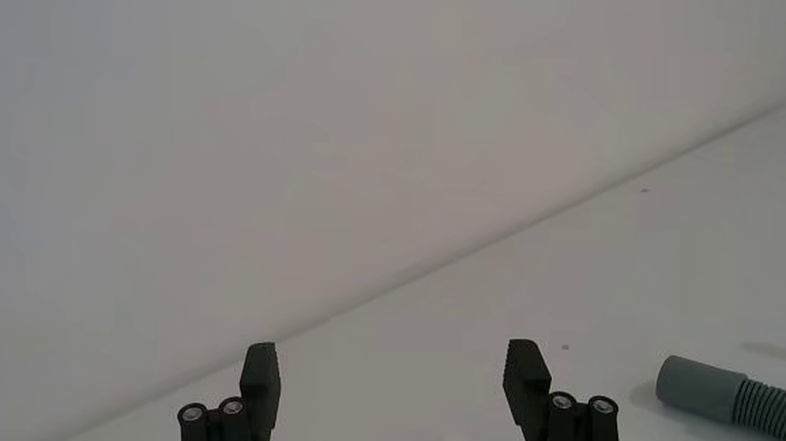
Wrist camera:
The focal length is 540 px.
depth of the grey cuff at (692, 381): 28.3 cm
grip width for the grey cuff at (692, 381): 2.5 cm
